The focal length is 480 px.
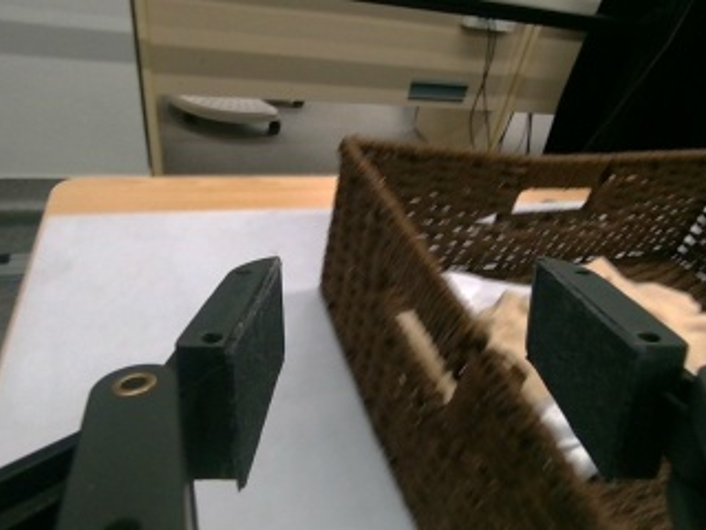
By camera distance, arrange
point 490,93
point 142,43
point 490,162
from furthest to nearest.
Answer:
point 490,93 > point 142,43 > point 490,162

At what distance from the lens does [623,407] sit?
72 mm

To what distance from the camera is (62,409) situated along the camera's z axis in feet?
0.860

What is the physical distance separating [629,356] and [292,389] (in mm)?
246

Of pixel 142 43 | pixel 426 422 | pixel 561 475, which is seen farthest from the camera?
pixel 142 43

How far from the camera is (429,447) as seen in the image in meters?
0.221

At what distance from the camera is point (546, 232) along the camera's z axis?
0.399m

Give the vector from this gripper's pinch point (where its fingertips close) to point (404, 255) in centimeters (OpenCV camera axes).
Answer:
(1.4, -1.2, 11.5)

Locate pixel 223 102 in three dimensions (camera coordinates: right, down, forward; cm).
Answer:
(-50.5, -63.5, 187.8)

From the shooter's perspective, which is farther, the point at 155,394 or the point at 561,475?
the point at 561,475

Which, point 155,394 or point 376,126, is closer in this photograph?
point 155,394

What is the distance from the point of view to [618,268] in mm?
450

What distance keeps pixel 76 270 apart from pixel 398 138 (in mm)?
1976

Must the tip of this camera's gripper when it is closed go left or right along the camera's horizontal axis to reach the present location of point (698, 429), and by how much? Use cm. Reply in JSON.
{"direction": "right", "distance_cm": 3.4}

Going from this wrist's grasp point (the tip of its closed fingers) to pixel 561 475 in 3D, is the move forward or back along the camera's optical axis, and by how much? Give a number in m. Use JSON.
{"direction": "forward", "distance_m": 0.030}

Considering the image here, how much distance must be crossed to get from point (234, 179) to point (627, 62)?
56.02 inches

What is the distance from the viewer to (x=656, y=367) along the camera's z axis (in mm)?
69

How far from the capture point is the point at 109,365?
0.288 metres

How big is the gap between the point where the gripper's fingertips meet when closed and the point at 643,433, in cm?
5.6

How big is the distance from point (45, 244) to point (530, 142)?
1.881 metres

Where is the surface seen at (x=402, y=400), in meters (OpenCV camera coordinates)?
(0.025, 0.069, 0.243)

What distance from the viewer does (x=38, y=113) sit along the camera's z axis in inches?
49.80

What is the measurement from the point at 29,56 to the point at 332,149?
42.76 inches

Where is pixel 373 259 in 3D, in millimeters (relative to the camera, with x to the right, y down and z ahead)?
(12, -3, 264)

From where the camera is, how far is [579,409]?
0.275ft

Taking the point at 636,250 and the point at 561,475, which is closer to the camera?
the point at 561,475

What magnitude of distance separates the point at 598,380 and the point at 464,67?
65.83 inches
